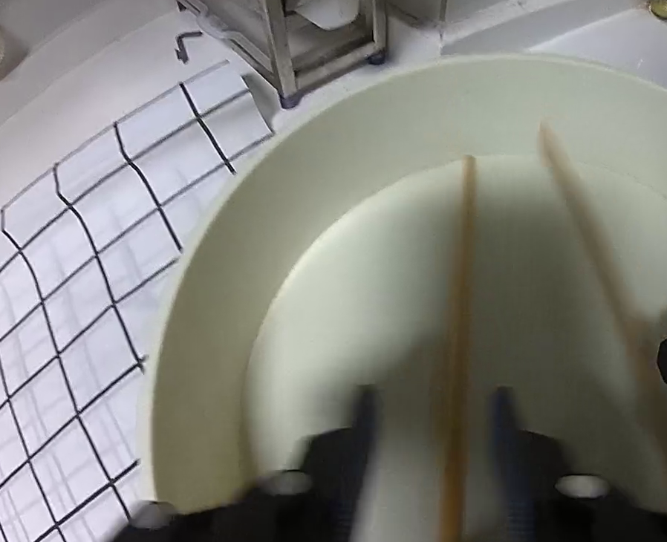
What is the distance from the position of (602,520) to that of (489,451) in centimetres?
9.5

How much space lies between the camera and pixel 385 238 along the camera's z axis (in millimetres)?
194

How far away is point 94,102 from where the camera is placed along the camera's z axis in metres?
0.316

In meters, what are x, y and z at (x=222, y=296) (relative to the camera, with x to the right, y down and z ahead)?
(-0.038, 0.008, 0.152)

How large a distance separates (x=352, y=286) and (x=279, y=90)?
0.474 feet

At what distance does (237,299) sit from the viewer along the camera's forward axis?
16.2 centimetres

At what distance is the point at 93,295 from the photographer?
22.8 centimetres

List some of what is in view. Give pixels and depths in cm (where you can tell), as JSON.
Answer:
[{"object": "wide cream tub", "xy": [509, 73], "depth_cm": 17.1}, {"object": "checked cloth", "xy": [26, 307]}, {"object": "wooden chopstick", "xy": [460, 307], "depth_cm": 17.6}]

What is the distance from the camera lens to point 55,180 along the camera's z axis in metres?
0.233

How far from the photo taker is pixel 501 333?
0.169 metres

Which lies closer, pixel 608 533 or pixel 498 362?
pixel 608 533

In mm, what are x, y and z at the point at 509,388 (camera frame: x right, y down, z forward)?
(65, 45, 159)

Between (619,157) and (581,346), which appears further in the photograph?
(619,157)

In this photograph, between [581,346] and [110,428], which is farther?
[110,428]

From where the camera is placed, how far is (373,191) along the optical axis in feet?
0.658

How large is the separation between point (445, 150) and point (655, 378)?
5.44 inches

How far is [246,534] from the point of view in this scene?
67 mm

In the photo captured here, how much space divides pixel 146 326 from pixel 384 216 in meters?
0.129
